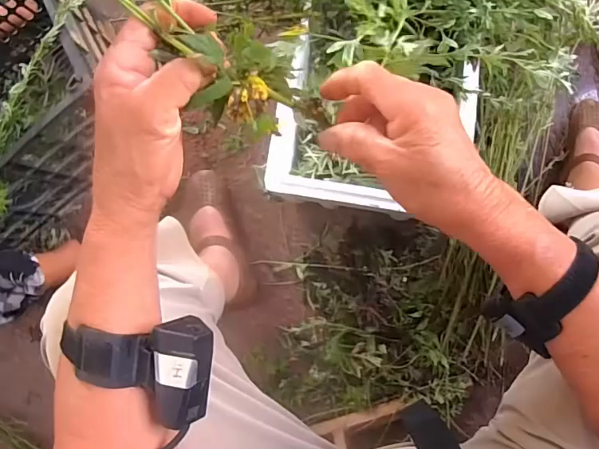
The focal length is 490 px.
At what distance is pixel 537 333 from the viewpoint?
0.990 ft

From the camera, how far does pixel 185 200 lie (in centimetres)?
78.6

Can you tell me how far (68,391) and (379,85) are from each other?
0.282m

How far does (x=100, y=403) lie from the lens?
285mm

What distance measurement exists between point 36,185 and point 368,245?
56.1 centimetres

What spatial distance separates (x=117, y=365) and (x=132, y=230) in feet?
0.279

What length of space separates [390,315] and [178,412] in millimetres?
492

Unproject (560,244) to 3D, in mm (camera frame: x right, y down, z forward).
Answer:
(166, 11, 281)

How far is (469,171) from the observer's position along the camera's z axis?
0.938 ft

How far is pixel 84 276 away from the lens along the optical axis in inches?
11.20

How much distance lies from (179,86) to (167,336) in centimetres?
14.3

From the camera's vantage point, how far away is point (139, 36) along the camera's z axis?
0.256m

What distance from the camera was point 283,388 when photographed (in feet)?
2.566

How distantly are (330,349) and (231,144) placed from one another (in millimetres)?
377

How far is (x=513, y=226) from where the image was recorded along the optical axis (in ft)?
0.919

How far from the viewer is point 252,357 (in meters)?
0.797

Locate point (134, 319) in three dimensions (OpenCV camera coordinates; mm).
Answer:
(-104, 59, 294)

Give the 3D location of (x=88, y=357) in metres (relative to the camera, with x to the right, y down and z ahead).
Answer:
(-0.131, 0.082, 0.278)
